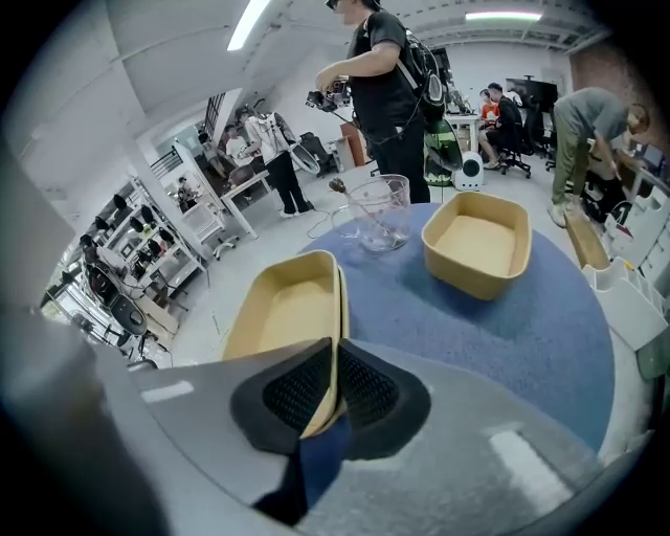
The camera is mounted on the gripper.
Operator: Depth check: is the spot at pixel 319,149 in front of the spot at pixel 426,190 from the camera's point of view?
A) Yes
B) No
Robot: B
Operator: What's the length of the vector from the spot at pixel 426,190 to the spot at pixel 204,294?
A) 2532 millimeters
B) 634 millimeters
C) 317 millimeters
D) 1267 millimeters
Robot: A
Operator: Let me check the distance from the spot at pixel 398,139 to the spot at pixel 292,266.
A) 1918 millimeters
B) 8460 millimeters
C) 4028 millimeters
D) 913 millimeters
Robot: D
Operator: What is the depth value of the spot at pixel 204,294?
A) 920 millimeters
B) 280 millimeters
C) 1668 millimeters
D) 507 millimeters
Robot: C
